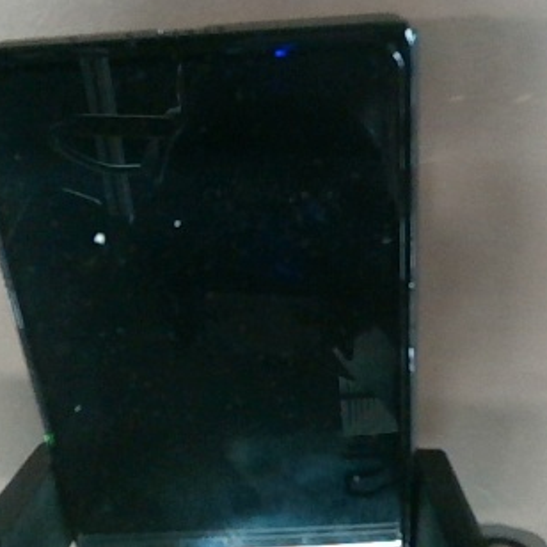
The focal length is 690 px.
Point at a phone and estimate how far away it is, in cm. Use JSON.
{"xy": [196, 192], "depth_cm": 11.0}
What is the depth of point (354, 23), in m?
0.103
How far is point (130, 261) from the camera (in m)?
0.116
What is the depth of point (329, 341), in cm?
12.0
